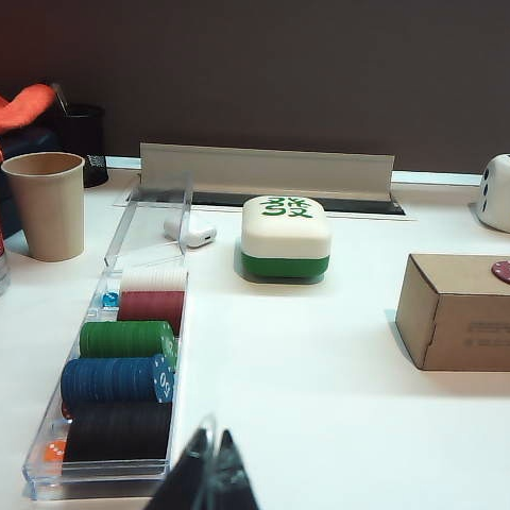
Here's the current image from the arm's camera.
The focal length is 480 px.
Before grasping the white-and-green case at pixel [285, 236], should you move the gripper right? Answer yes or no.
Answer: yes
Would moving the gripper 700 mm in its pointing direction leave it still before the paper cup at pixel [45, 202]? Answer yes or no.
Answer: no
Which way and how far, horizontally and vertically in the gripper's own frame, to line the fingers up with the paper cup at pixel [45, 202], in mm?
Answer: left by 196 mm, then down by 98 mm
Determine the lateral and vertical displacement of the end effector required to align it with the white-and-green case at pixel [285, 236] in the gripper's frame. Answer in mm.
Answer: right by 31 mm, then down by 122 mm
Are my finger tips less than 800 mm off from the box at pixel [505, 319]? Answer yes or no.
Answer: yes
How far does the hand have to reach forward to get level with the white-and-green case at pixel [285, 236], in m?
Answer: 0.338 m
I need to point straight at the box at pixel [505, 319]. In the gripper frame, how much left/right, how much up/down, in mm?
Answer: right by 185 mm, then down by 130 mm
